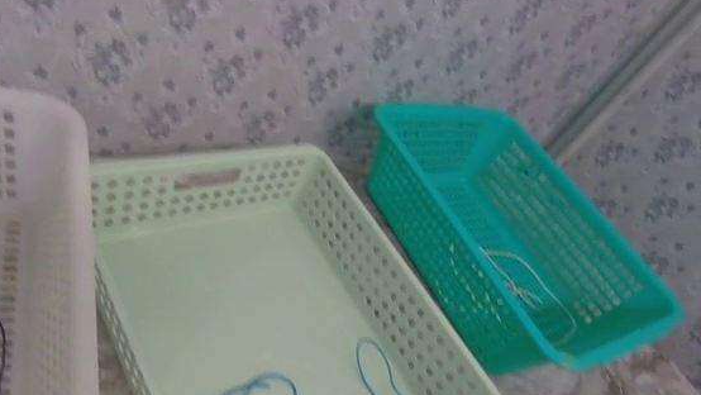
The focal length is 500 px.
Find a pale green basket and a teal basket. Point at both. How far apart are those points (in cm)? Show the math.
Pale green basket: pixel (247, 265), depth ≈ 49.1 cm
Teal basket: pixel (530, 274), depth ≈ 65.7 cm
Gap across the image ≈ 35.8 cm
Depth gap = 65.7 - 49.1 = 16.6 cm
Straight-line distance = √(gap across the image² + depth gap²) = √(35.8² + 16.6²) = 39.5 cm
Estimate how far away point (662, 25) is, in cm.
68.5
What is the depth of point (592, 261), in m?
0.615
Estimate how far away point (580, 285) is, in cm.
62.8
